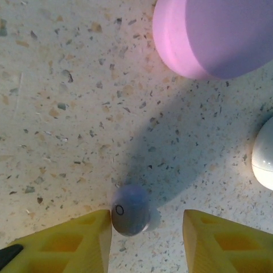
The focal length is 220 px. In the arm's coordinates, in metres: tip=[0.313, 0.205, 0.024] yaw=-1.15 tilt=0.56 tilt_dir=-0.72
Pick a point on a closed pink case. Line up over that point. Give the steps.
Closed pink case: at (223, 34)
Going straight down, the gripper lands at: (147, 221)
Gap right in the picture ≈ 0.020 m
Gap up in the picture ≈ 0.071 m
Picture right, in the arm's axes = (cos(yaw), sin(yaw)) = (cos(-1.15), sin(-1.15)) = (0.408, -0.913)
Picture up, in the arm's axes = (-sin(yaw), cos(yaw)) = (0.913, 0.408)
Move = gap right · picture right + gap up · picture up = 0.020 · (0.408, -0.913) + 0.071 · (0.913, 0.408) = (0.073, 0.011) m
Goal = tip + move = (0.313, 0.205) + (0.073, 0.011) = (0.386, 0.216) m
Distance to move = √(0.073² + 0.011²) = 0.074 m
Lined up before moving (within 0.02 m)? 0.074 ≥ 0.02, so no
